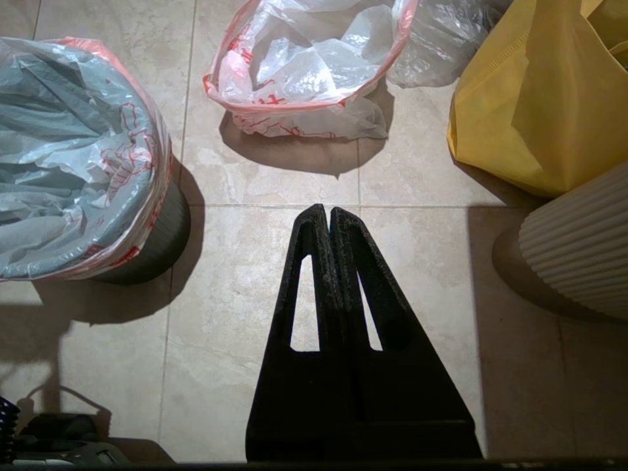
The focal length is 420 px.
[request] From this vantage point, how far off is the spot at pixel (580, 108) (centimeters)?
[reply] About 48.4 cm
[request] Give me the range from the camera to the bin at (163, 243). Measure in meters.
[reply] About 0.595 m
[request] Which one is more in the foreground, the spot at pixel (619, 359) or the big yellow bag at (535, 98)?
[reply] The big yellow bag at (535, 98)
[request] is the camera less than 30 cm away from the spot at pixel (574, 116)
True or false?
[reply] False
